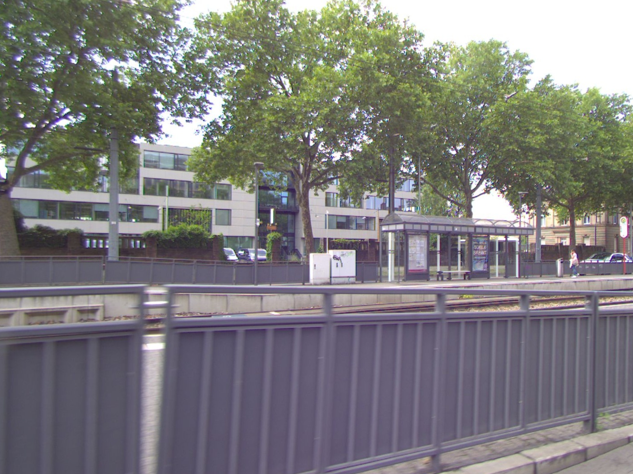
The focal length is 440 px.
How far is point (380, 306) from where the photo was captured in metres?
13.0

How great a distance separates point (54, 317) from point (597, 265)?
2959cm

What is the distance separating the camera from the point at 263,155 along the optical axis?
27626 millimetres

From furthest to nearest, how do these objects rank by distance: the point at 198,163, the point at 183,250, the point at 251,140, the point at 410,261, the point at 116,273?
the point at 183,250 → the point at 198,163 → the point at 251,140 → the point at 410,261 → the point at 116,273

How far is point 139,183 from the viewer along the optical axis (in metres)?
65.1

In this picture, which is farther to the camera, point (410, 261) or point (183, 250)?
point (183, 250)

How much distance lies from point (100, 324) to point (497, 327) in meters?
8.73

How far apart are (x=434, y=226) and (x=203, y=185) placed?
745 inches

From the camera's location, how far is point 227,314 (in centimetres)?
1121

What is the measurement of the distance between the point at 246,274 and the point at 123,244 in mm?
18858

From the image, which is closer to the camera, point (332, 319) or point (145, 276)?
point (332, 319)

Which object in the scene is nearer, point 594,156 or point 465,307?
point 465,307

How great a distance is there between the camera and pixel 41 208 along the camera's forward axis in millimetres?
60545

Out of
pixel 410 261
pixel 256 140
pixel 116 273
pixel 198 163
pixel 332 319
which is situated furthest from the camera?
pixel 198 163

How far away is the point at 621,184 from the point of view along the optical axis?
124ft

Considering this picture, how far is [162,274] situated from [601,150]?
38296 millimetres

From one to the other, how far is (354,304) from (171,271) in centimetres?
705

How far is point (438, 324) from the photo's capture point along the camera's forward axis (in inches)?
283

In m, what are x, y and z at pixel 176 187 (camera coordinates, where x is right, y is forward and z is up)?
(-22.10, 73.16, 7.49)

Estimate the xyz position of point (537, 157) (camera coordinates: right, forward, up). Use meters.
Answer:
(14.36, 27.64, 4.97)

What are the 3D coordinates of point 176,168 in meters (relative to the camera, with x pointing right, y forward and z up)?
(-20.34, 67.42, 9.71)

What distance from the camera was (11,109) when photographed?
20.4 m

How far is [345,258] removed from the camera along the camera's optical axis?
61.8 ft
